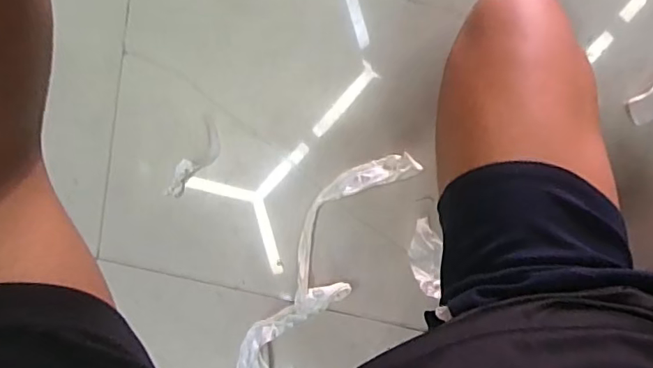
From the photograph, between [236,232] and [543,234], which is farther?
[236,232]

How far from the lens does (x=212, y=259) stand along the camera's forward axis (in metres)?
0.865

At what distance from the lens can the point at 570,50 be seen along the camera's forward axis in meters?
0.584

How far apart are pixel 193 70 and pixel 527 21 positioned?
50.5 cm

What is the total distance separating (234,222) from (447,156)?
40.3 centimetres

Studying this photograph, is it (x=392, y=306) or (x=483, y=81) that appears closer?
(x=483, y=81)

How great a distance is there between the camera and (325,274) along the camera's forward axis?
2.729 feet

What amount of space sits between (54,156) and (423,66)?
0.577 m

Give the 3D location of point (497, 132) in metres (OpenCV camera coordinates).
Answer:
(0.175, -0.052, 0.531)

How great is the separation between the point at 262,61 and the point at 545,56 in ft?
1.433

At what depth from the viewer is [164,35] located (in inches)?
33.78

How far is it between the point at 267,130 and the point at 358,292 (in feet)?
0.977

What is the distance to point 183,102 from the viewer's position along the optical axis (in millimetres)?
847

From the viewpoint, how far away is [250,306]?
0.861 meters

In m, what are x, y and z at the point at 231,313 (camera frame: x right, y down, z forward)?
(-0.159, 0.219, 0.865)

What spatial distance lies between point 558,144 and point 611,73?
1.082ft

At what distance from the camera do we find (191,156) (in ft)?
2.789

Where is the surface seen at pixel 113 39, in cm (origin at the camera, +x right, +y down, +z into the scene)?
(-33.2, -22.3, 85.5)

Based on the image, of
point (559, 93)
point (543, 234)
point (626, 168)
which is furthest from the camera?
point (626, 168)

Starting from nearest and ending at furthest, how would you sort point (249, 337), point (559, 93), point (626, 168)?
point (559, 93)
point (626, 168)
point (249, 337)

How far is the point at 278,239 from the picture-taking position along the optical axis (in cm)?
84.6

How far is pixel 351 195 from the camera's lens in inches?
31.78

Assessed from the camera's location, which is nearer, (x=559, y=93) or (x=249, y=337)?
(x=559, y=93)
